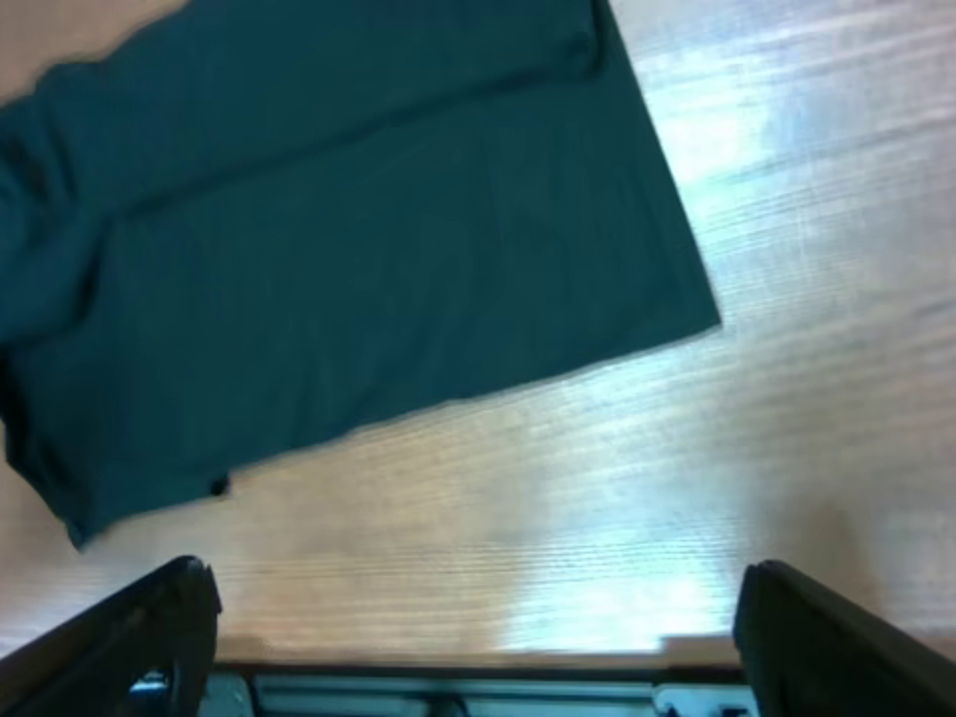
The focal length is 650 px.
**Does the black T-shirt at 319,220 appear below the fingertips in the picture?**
no

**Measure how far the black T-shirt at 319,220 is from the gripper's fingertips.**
39.7cm

